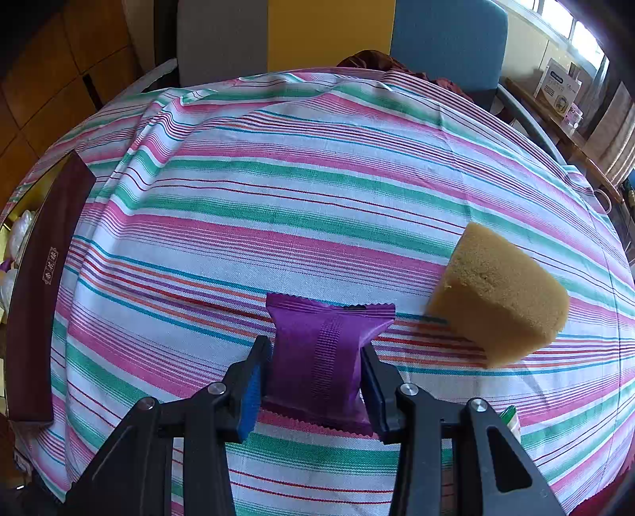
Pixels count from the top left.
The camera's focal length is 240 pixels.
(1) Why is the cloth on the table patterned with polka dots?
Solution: The cloth is patterned with multicoloured stripes, not polka dots.
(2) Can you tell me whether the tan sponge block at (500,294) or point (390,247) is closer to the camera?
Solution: The tan sponge block at (500,294).
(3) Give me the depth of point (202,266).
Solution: Approximately 5.5 inches.
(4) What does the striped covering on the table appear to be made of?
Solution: Woven fabric
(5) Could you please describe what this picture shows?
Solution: A black gripper is positioned around a purple packet on a table with a multicoloured striped cloth, with a tan sponge-like block to the right, a dark brown box on the left and chairs in the background.
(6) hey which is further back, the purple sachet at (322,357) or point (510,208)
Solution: Point (510,208).
